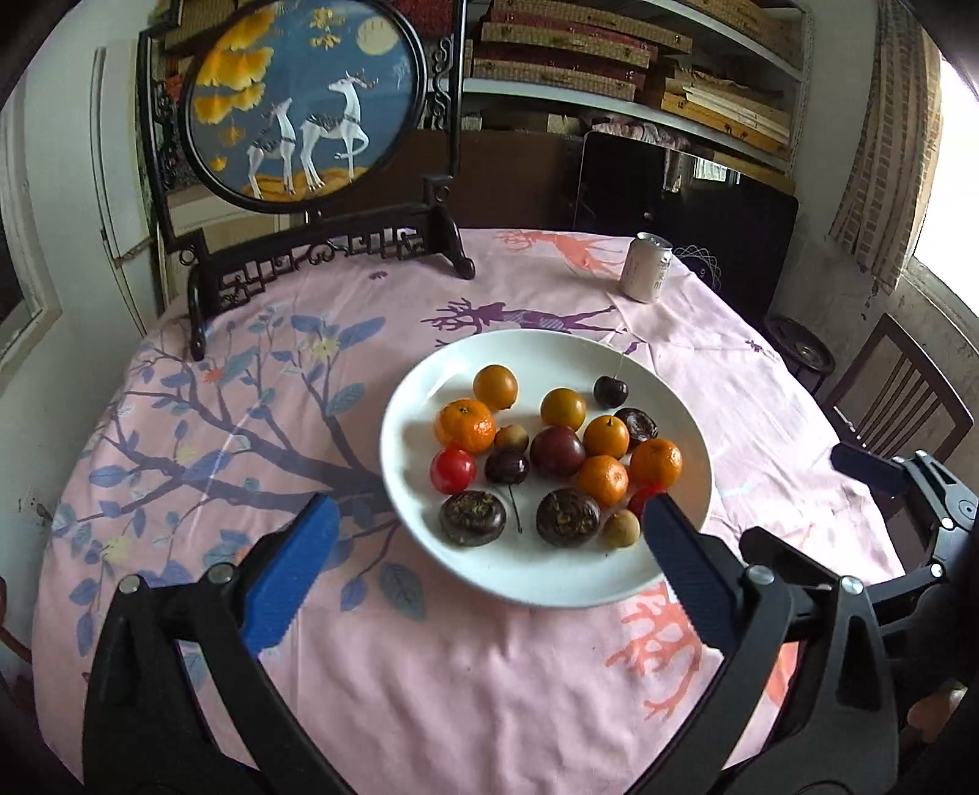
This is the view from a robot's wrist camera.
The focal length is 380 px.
Does the red tomato seen at x=453, y=468 measure less than 2.2in from side to side? Answer yes or no.

yes

